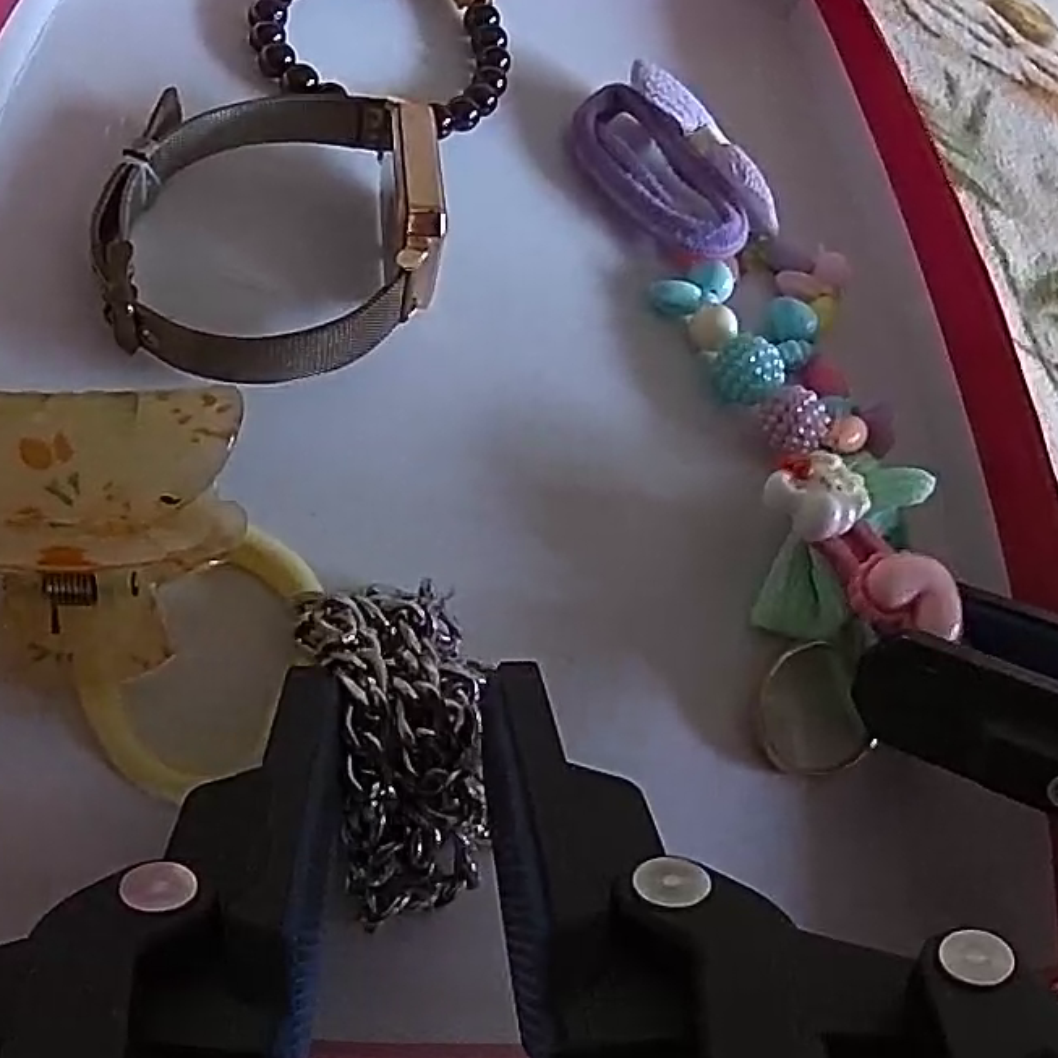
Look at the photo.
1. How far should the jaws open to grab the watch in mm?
57
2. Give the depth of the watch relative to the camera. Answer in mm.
167
